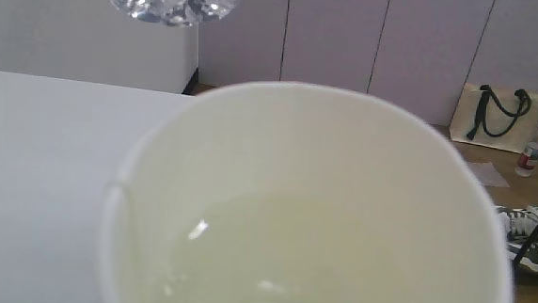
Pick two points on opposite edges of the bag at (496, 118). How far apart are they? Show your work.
Actual size ≈ 26.3 cm
Edges: (491, 146), (502, 90)
Size in the image = sqrt((502 - 491)^2 + (146 - 90)^2) = 57 px
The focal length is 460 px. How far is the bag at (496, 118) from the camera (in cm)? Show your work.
Distance from the camera = focal length * actual size / size in the image = 460 * 26.3 / 57 = 212.2 cm
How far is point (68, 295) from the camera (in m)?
0.268
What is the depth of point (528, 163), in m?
2.063
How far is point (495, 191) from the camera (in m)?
1.863
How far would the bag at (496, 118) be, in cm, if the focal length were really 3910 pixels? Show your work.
Distance from the camera = focal length * actual size / size in the image = 3910 * 26.3 / 57 = 1804.1 cm
